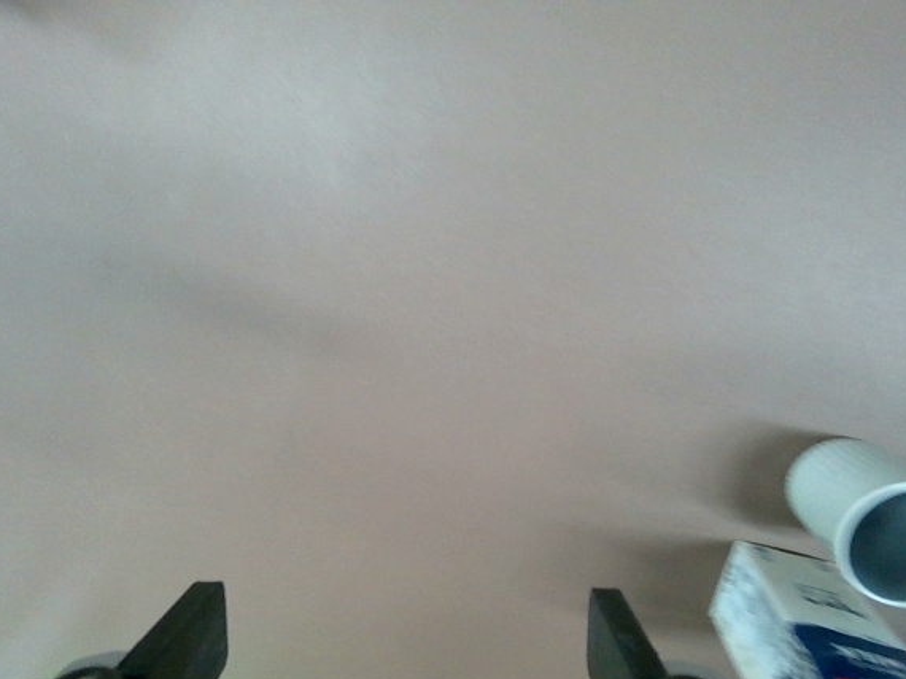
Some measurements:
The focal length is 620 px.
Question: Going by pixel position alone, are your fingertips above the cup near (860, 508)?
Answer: No.

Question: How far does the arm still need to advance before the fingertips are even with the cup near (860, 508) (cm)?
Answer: 20.8 cm.

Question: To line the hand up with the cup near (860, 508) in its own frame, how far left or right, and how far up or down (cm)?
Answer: 26.3 cm to the right, 2.9 cm down.

